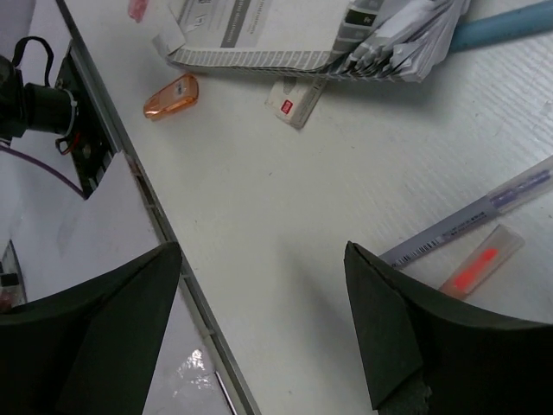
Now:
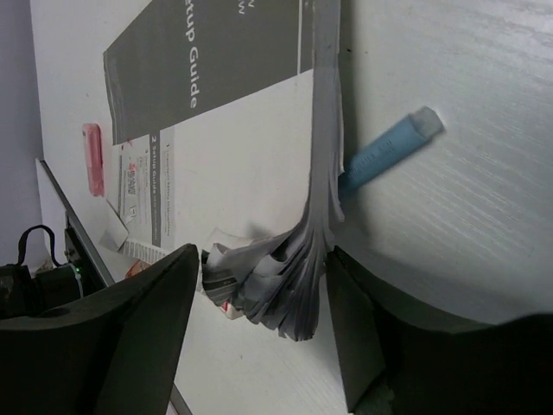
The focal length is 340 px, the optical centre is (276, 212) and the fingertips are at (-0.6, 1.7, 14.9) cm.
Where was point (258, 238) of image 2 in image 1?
out of view
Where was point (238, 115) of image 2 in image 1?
out of view
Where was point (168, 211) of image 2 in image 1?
[259, 11]
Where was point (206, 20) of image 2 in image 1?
out of view
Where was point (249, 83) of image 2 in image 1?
out of view
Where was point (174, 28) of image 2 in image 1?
out of view
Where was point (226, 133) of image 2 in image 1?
out of view
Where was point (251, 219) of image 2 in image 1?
out of view
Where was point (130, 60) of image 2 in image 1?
out of view
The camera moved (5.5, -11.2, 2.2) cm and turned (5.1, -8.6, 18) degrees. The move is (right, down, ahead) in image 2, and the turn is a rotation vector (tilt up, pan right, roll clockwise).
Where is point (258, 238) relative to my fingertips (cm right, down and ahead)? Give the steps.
In image 1: out of view, so can't triangulate
Depth ~ 11.8 cm
Right of the camera = (x - centre x) * depth / focal length = (258 - 276) * 11.8 / 340 = -0.6 cm
Down from the camera = (y - centre y) * depth / focal length = (238 - 212) * 11.8 / 340 = 0.9 cm
Offset = (right, down, depth) - fingertips = (-0.6, 0.9, 11.8) - (-0.6, 1.7, 14.9) = (0.0, -0.8, -3.1) cm
Is that point where the fingertips would close? no
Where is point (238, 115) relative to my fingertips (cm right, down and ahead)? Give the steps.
In image 1: out of view, so can't triangulate
Depth ~ 15.5 cm
Right of the camera = (x - centre x) * depth / focal length = (238 - 276) * 15.5 / 340 = -1.7 cm
Down from the camera = (y - centre y) * depth / focal length = (115 - 212) * 15.5 / 340 = -4.4 cm
Offset = (right, down, depth) - fingertips = (-1.7, -4.4, 15.5) - (-0.6, 1.7, 14.9) = (-1.1, -6.1, 0.6) cm
Is that point where the fingertips would close? no
